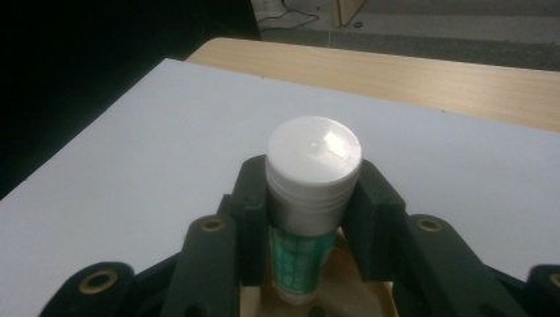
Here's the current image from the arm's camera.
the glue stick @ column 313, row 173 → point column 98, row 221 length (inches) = 10.7
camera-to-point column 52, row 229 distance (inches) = 11.0
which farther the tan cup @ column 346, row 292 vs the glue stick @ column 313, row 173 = tan cup
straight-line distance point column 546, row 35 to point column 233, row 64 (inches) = 59.4
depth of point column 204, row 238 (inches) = 2.6
